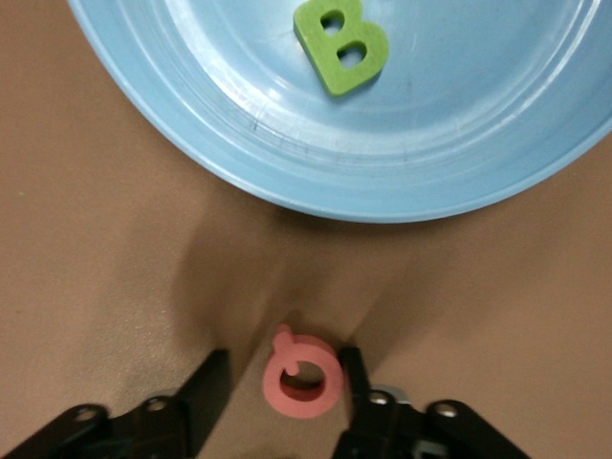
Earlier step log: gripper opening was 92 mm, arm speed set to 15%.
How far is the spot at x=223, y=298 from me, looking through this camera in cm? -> About 14.9 cm.
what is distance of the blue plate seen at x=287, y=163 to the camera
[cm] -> About 12.8 cm.
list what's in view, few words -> Blue plate, green letter B, pink letter Q, black gripper fingers, brown surface
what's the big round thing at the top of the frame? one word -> Plate
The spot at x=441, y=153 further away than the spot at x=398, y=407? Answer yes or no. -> Yes.
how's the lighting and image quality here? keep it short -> Dim, a bit soft, with shadows and some glare
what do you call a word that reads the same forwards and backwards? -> It's called a palindrome.
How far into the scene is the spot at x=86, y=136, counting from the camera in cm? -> About 13.7 cm.
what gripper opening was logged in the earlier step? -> The logged gripper opening was 92 mm.
